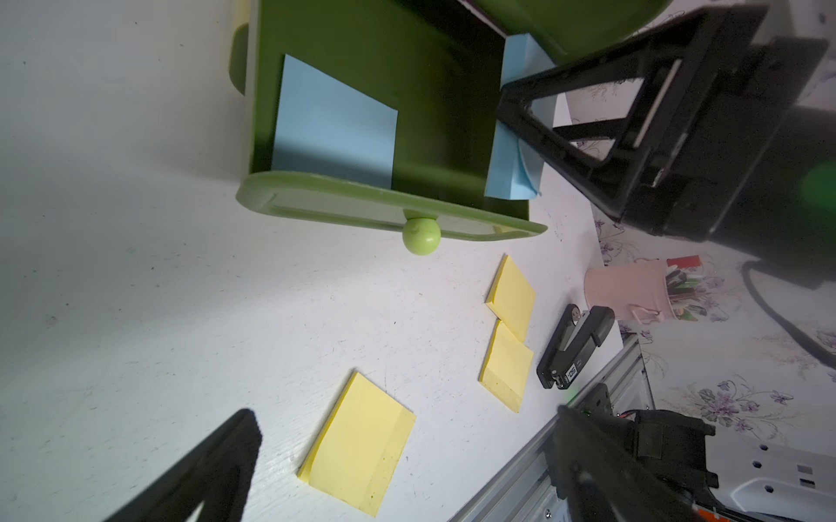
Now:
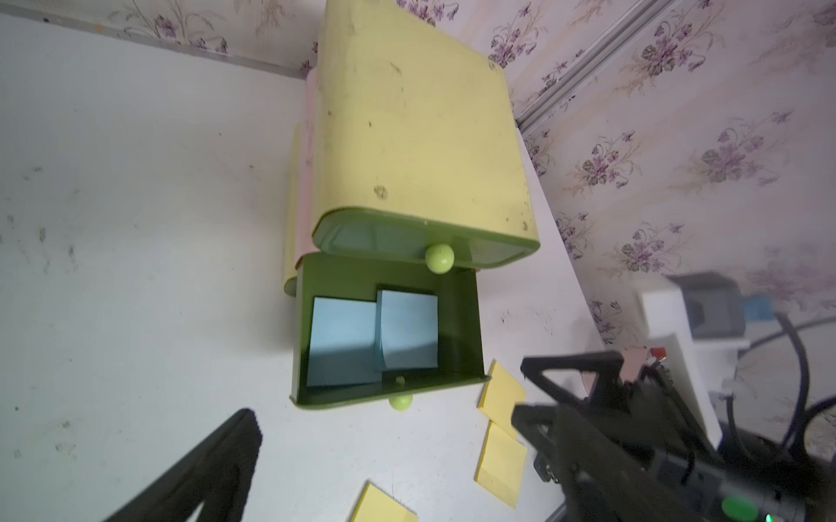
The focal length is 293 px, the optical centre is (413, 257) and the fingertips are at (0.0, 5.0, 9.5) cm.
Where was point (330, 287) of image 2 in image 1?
[305, 52]
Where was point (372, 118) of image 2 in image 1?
out of view
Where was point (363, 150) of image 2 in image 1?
out of view
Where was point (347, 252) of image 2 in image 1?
out of view
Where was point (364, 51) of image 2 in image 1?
out of view
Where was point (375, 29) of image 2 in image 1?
out of view
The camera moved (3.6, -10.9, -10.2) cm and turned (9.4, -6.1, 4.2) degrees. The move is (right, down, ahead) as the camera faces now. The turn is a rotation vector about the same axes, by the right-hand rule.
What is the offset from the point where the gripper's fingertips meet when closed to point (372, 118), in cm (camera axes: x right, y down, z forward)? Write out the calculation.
In image 1: out of view, so can't triangulate
Estimated depth ≈ 20.2 cm
Right of the camera ≈ -2.9 cm
Down from the camera ≈ -9.0 cm
From the fingertips = (right, down, depth) − fingertips = (-2.9, -9.0, 20.2) − (0.0, 5.0, 9.5) = (-2.9, -14.0, 10.7) cm
Would closing now pinch that exact spot? no
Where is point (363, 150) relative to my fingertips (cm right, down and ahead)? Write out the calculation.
In image 1: out of view, so can't triangulate
Estimated depth ≈ 19.2 cm
Right of the camera ≈ -3.3 cm
Down from the camera ≈ -6.6 cm
From the fingertips = (right, down, depth) − fingertips = (-3.3, -6.6, 19.2) − (0.0, 5.0, 9.5) = (-3.3, -11.6, 9.7) cm
Would closing now pinch that exact spot? no
